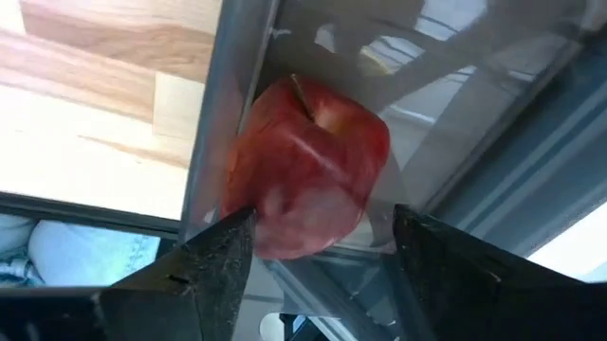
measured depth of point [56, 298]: 3.3 cm
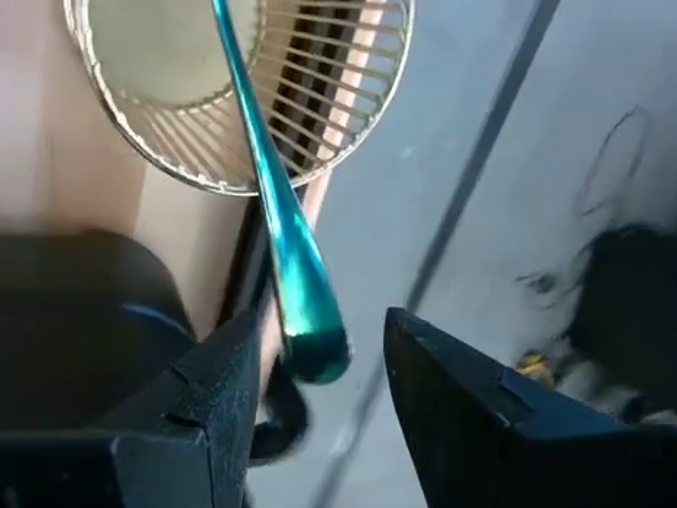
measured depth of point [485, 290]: 167.8 cm
